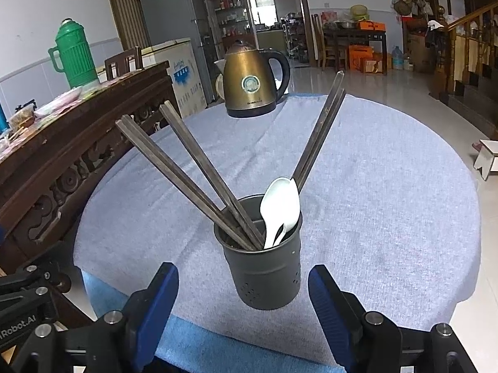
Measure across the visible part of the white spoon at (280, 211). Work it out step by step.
True size ≈ 3.7 cm
Opposite edges: (260, 214), (300, 210)
Size in pixels = sqrt((300 - 260)^2 + (214 - 210)^2) = 40 px
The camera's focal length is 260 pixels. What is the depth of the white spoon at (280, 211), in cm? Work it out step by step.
Distance from the camera = focal length * true size / size in pixels = 260 * 3.7 / 40 = 24.1 cm
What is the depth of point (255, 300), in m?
0.247
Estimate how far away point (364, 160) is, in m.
0.447
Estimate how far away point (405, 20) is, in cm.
297.6
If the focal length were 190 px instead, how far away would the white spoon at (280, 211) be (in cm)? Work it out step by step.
Distance from the camera = focal length * true size / size in pixels = 190 * 3.7 / 40 = 17.6 cm
